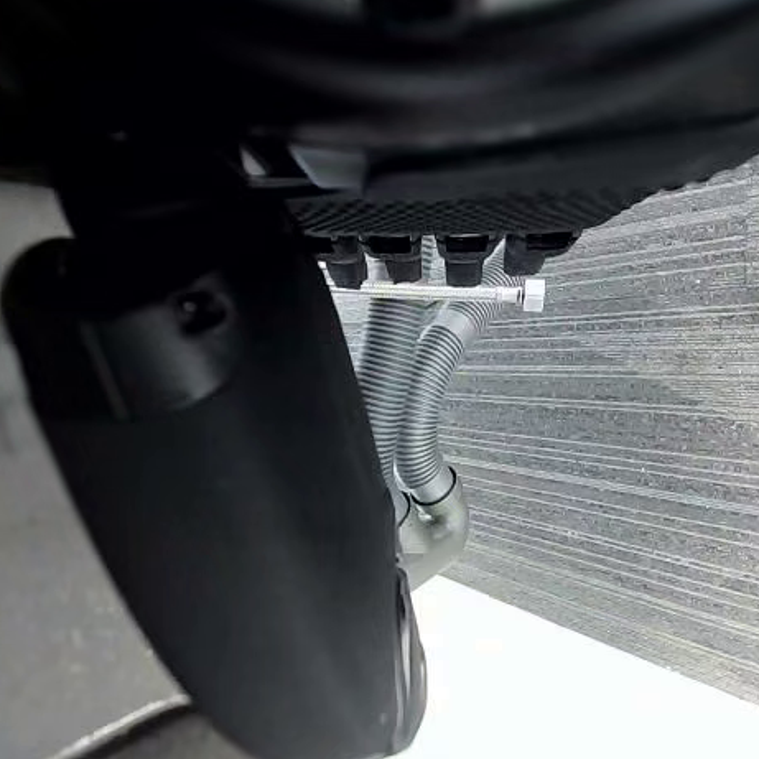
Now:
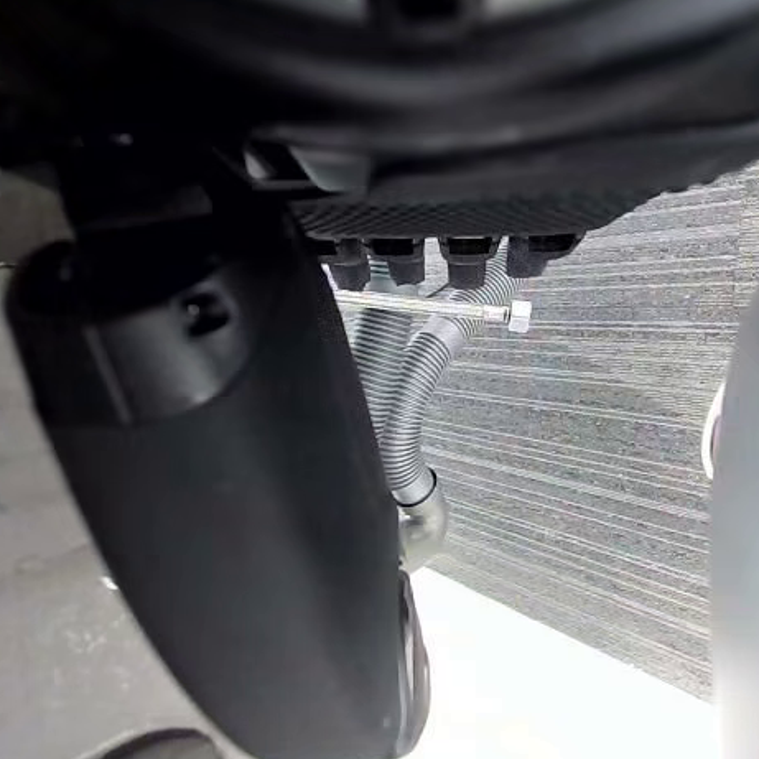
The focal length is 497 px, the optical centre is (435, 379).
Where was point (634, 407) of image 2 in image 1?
[652, 398]
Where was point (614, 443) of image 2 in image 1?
[634, 437]
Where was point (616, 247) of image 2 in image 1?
[622, 238]
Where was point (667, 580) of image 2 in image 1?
[699, 576]
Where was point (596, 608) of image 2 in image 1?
[627, 610]
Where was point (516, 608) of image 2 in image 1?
[542, 615]
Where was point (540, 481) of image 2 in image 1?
[559, 481]
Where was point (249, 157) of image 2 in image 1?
on the gripper
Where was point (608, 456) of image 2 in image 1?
[628, 451]
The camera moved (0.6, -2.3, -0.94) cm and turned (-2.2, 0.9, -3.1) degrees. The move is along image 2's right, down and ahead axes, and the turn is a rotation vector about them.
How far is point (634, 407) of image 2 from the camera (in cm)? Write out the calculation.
Match in image 1: (652, 398)
Lens distortion: small
Corrected for the turn = (652, 398) rotated by (2.2, -0.9, 3.1) degrees = (642, 390)
Parallax in y = 390 - 407 = -17 px
Pixels from centre = 390 - 379 = 11 px
Depth = (focal length × move down - pixels from centre × move ahead) / parallax = (497 × (-2.3) - 11 × (-0.94)) / (-17) = (-1143.1 - (-10.34)) / (-17) = -1132.76 / (-17) = 66.6 cm
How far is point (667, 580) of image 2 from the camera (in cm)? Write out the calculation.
Match in image 1: (699, 576)
Lens distortion: small
Corrected for the turn = (699, 576) rotated by (2.2, -0.9, 3.1) degrees = (675, 566)
Parallax in y = 566 - 580 = -14 px
Pixels from centre = 566 - 379 = 187 px
Depth = (focal length × move down - pixels from centre × move ahead) / parallax = (497 × (-2.3) - 187 × (-0.94)) / (-14) = (-1143.1 - (-175.78)) / (-14) = -967.32 / (-14) = 69.1 cm
